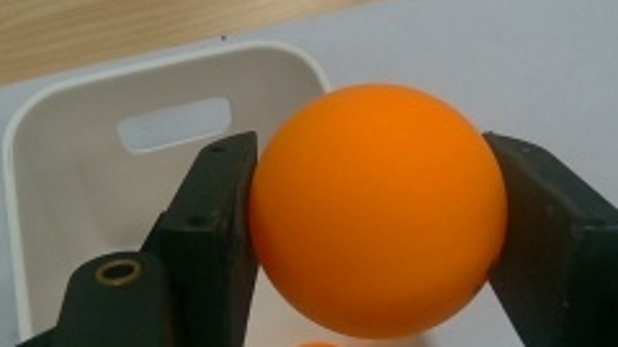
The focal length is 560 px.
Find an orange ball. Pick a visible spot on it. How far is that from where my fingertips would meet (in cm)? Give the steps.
Where the fingertips would meet: at (361, 182), depth ≈ 11.2 cm
Orange ball: at (377, 212), depth ≈ 8.3 cm
Ahead = object depth − fingertip depth = 8.3 − 11.2 = -2.9 cm
Right of the fingertips ≈ 0.0 cm
Down from the fingertips ≈ 0.4 cm
Distance = √(ahead² + right² + down²) = √((-2.9)² + 0.0² + 0.4²) = 2.9 cm
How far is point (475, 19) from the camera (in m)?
0.327
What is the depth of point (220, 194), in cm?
8.5
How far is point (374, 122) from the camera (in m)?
0.089
